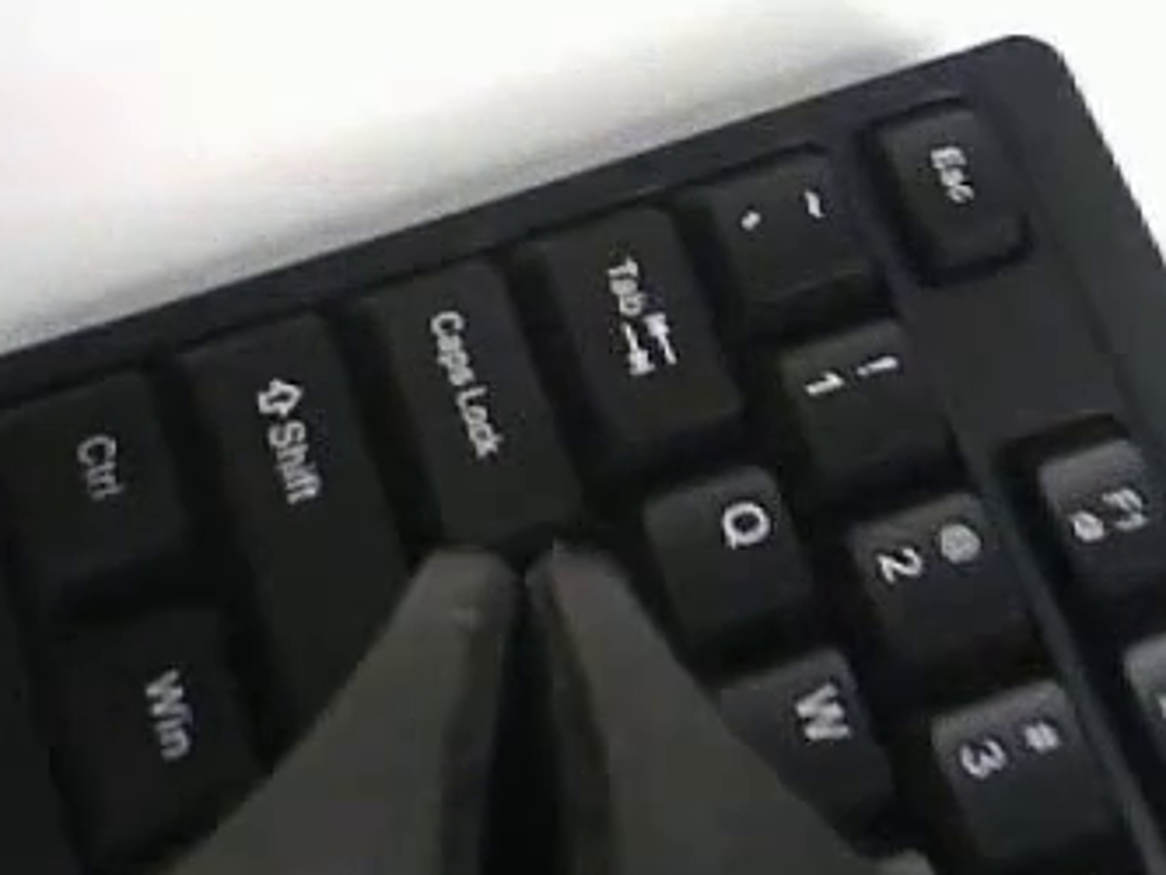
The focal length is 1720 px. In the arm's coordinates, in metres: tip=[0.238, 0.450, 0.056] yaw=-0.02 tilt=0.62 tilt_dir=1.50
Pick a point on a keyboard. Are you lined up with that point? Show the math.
Keyboard: pixel (852, 355)
Going straight down, the gripper lands at: (472, 757)
Offset right in the image ≈ 0.038 m
Offset up in the image ≈ 0.041 m
Image right, in the arm's axes = (cos(yaw), sin(yaw)) = (cos(-0.02), sin(-0.02)) = (1.000, -0.020)
Image up, in the arm's axes = (-sin(yaw), cos(yaw)) = (0.020, 1.000)
Move = offset right · image right + offset up · image up = 0.038 · (1.000, -0.020) + 0.041 · (0.020, 1.000) = (0.039, 0.040) m
New position = tip + move = (0.238, 0.450) + (0.039, 0.040) = (0.277, 0.490) m
Length of the move = √(0.039² + 0.040²) = 0.056 m
Lined up (within 0.02 m)? 0.056 ≥ 0.02, so no
